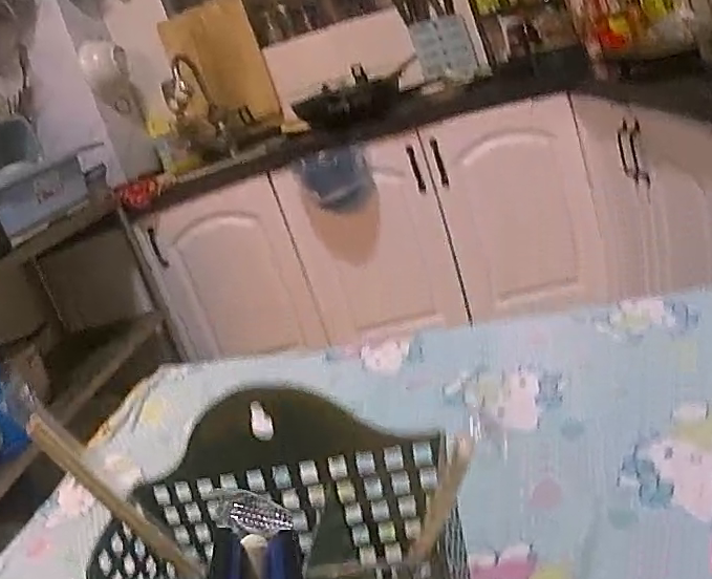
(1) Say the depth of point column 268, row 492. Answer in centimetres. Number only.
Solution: 32.0
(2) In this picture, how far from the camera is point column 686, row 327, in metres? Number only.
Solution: 0.551
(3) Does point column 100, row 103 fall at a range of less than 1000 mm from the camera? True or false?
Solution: false
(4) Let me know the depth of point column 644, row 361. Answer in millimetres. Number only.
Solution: 521
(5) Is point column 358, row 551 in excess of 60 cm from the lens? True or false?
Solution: false
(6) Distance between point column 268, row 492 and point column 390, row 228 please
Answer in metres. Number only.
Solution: 1.412
